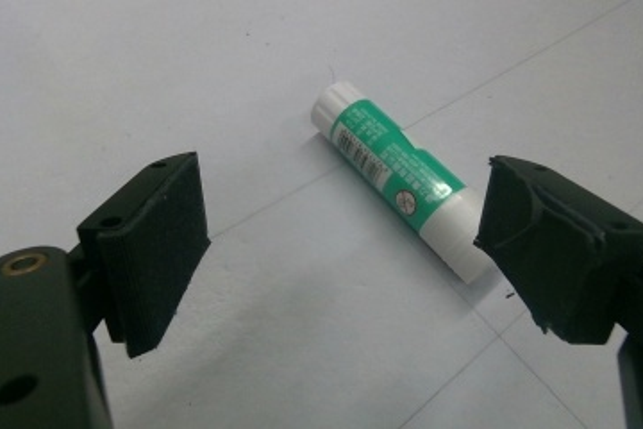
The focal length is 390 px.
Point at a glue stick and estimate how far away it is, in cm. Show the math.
Position in the image: (429, 197)
Opposite edges: (386, 200), (430, 156)
Span in the image = √((430 − 386)² + (200 − 156)²) = 62 px
Physical span ≈ 2.3 cm
Depth = focal length × physical span ÷ span in the image = 390 × 2.3 ÷ 62 = 14.5 cm
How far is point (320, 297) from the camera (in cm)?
14.1
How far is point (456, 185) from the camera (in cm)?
14.2
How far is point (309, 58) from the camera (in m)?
0.210
